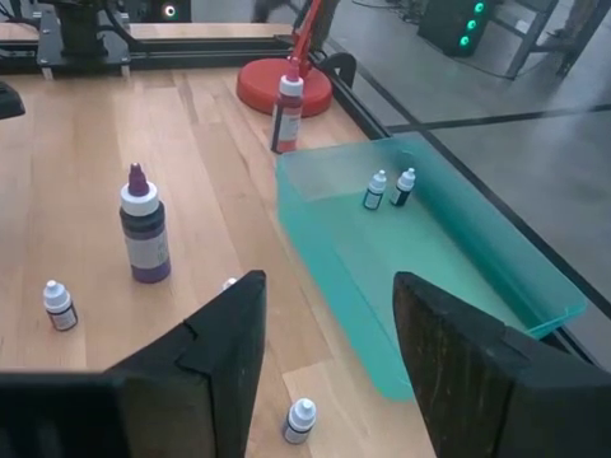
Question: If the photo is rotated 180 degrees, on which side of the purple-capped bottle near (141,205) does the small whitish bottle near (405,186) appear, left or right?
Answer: left

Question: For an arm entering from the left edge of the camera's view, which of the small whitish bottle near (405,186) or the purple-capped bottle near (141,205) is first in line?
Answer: the purple-capped bottle

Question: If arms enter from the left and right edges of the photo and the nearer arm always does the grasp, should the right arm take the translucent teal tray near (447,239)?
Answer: yes

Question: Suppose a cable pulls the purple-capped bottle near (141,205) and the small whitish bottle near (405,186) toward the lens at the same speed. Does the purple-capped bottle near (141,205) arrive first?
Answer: yes

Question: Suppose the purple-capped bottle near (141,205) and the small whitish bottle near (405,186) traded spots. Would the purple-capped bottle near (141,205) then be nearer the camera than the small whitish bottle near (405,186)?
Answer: no

